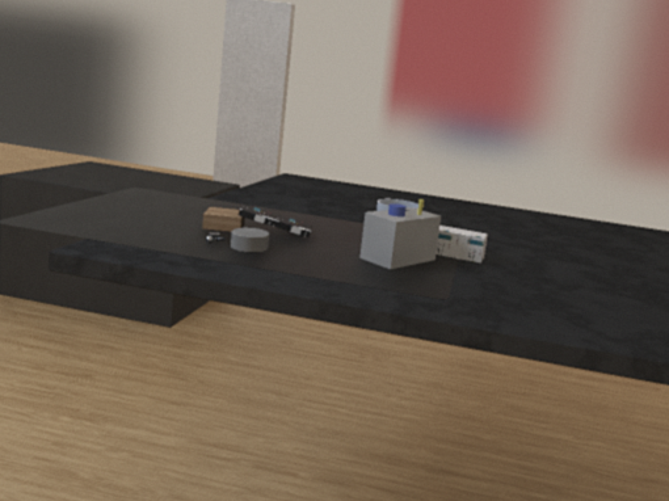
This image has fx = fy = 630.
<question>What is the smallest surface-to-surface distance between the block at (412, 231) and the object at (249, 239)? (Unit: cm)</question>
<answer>~15 cm.</answer>
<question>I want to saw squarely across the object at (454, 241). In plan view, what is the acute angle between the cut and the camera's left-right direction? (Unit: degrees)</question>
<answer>~70 deg.</answer>
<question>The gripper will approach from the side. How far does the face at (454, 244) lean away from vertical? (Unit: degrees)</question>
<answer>~0 deg.</answer>
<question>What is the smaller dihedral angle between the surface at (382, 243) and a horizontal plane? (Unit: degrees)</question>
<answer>~90 deg.</answer>
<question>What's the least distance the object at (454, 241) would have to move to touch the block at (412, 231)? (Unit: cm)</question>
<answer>~2 cm.</answer>
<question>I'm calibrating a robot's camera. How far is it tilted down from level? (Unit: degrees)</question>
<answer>~15 deg.</answer>
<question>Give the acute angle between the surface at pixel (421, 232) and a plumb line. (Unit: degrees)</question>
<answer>~0 deg.</answer>
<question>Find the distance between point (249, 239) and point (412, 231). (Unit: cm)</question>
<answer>~25 cm.</answer>
